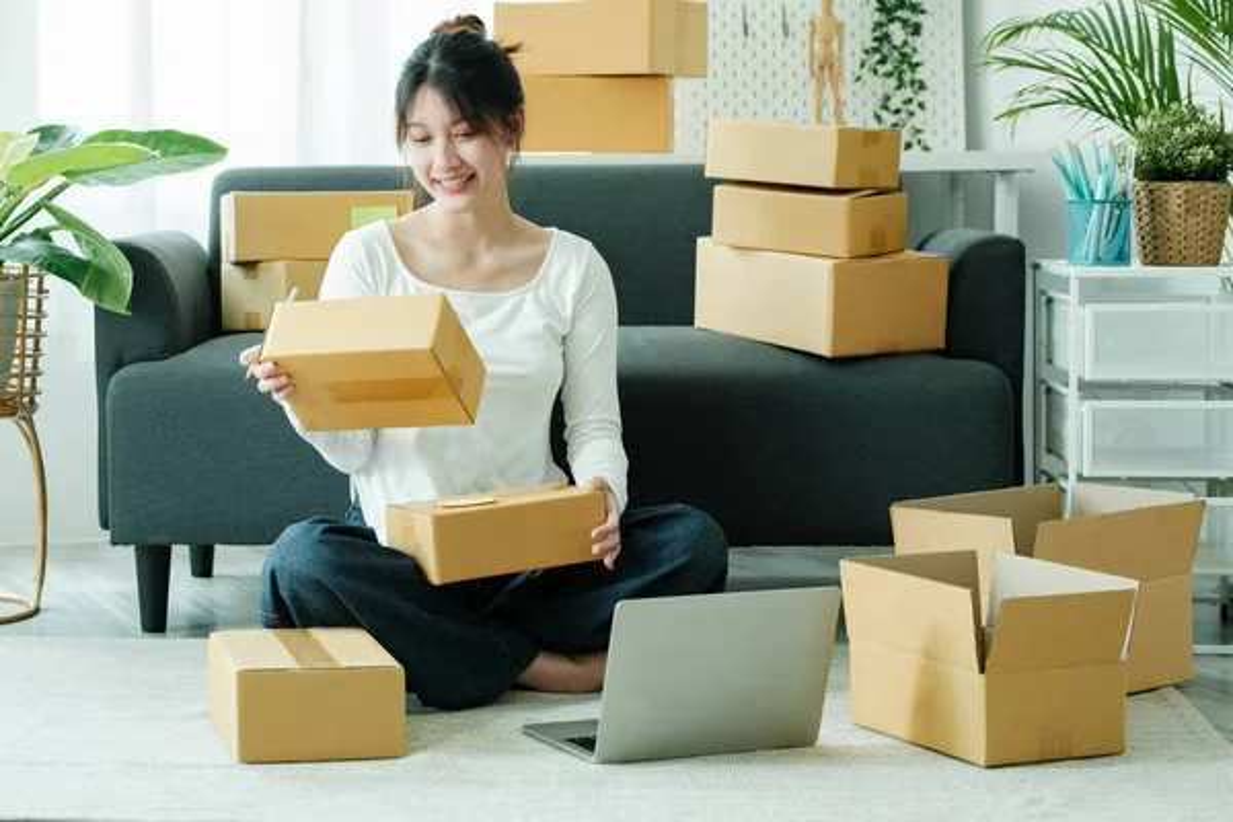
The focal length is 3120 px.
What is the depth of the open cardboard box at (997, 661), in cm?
359.7
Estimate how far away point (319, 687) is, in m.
3.574
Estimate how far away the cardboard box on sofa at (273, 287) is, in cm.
539.6
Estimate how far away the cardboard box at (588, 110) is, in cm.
588.0
